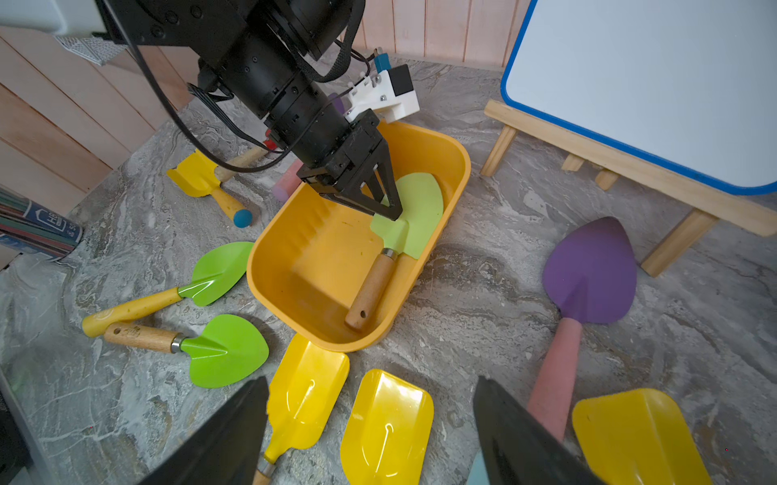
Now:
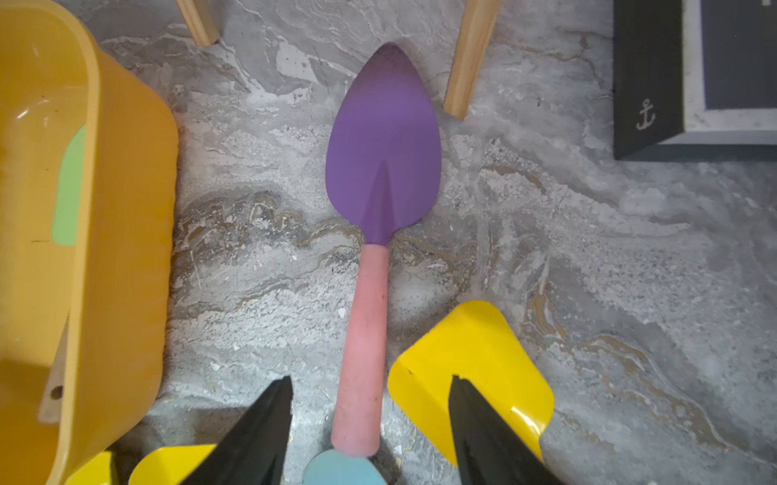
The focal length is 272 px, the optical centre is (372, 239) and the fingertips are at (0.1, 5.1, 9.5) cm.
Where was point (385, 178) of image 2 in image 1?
[585, 287]
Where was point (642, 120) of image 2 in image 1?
out of view
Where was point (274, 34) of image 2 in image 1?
[527, 185]
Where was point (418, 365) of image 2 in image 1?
[595, 417]
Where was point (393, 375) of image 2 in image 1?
[576, 411]
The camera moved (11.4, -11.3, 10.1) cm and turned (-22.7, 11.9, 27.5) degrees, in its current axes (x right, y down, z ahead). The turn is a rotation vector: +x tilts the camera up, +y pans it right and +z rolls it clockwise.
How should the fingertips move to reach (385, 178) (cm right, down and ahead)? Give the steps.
Same point in image 1: (585, 287)
Lens distortion: small
With the camera's turn undone = (585, 287) rotated by (22.7, -11.9, -27.5) degrees = (492, 95)
Parallax in x = 492 − 385 = 107 px
Pixels from centre = 492 − 372 = 120 px
Depth = (focal length × move right − pixels from centre × move ahead) ÷ parallax = (272 × 11.4 − 120 × 10.1) ÷ 107 = (3100.8 − 1212) ÷ 107 = 1888.8 ÷ 107 = 17.7 cm
Right of the camera ≈ 0.8 cm
Down from the camera ≈ -3.7 cm
Offset = (right, down, depth) − fingertips = (0.8, -3.7, 17.7) − (0.1, 5.1, 9.5) = (0.7, -8.8, 8.2) cm
Would the fingertips close on that exact spot? no
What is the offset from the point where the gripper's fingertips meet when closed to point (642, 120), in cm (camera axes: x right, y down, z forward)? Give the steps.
Same point in image 1: out of view, so can't triangulate
Depth by eye ≈ 14.4 cm
Right of the camera ≈ 14.3 cm
Down from the camera ≈ -5.9 cm
Offset = (right, down, depth) − fingertips = (14.3, -5.9, 14.4) − (0.1, 5.1, 9.5) = (14.2, -11.0, 4.9) cm
Would the fingertips close on that exact spot? no
